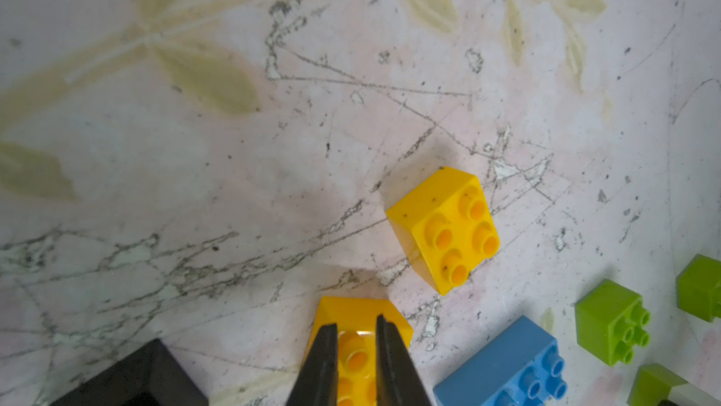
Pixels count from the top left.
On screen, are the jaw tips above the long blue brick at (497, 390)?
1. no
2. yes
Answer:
2
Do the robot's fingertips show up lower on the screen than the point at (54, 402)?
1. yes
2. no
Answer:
2
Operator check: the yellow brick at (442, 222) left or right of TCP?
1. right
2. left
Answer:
1
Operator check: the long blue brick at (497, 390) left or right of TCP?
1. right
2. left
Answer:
1
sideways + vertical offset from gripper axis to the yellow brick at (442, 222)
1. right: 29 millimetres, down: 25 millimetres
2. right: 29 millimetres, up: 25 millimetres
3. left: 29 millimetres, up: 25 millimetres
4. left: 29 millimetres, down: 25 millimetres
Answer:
2
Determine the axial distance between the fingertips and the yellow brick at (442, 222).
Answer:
24 millimetres
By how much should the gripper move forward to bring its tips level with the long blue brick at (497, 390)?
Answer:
21 millimetres
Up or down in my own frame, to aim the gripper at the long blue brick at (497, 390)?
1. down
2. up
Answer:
1
